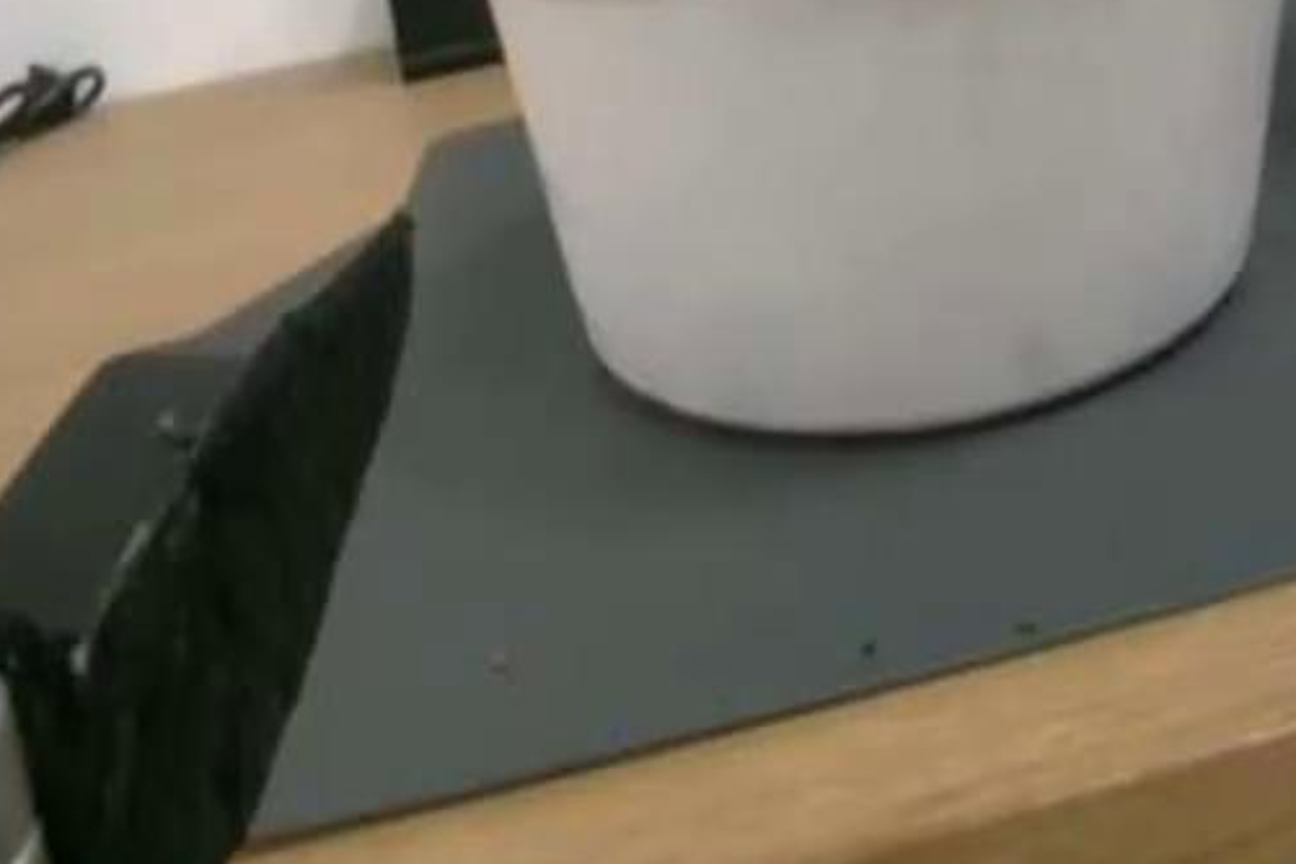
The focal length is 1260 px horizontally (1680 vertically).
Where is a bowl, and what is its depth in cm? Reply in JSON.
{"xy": [927, 84], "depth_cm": 25.0}
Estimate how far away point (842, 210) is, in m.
0.26
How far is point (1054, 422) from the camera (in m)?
0.29
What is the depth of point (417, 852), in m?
0.22
